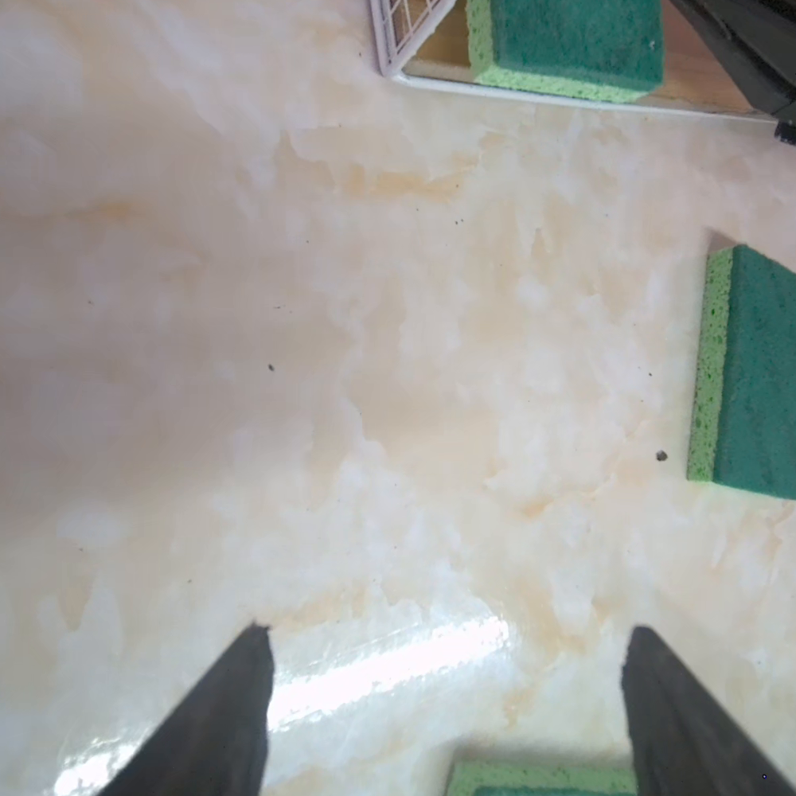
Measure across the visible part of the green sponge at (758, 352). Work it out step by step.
True span ≈ 11.3 cm
Opposite edges: (745, 489), (767, 258)
Span in pixels = √((767 - 745)² + (489 - 258)²) = 232 px
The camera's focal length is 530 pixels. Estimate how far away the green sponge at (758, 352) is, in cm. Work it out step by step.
Depth = focal length × true span / span in pixels = 530 × 11.3 / 232 = 25.8 cm
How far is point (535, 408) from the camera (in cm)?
22.9
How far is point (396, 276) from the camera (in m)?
0.202
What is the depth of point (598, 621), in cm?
23.9
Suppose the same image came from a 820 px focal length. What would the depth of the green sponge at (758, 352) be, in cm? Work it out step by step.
Depth = focal length × true span / span in pixels = 820 × 11.3 / 232 = 39.9 cm
